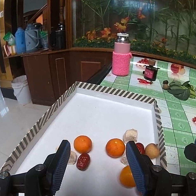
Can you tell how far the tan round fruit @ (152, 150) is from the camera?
about 19.6 cm
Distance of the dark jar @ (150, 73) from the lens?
about 49.9 cm
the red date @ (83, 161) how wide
about 1.9 cm
